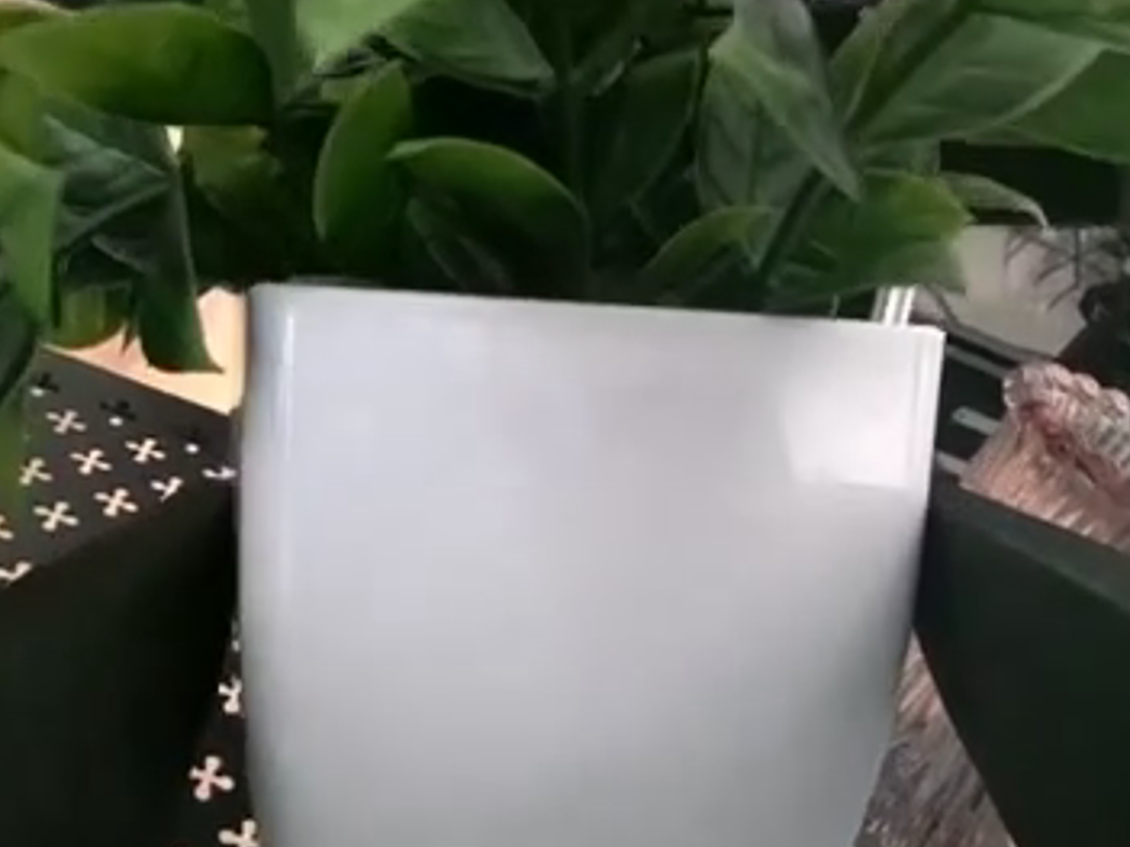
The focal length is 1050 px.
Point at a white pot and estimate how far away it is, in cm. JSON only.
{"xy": [587, 500], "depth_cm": 8.2}
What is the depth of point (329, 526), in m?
0.082
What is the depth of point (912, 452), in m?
0.092
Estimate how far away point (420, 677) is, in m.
0.083
